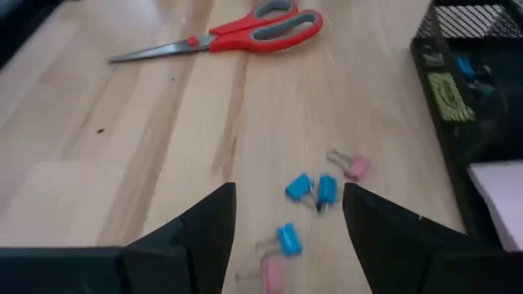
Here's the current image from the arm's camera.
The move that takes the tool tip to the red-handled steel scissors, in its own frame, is two centimetres left, seven centimetres up and sixteen centimetres forward.
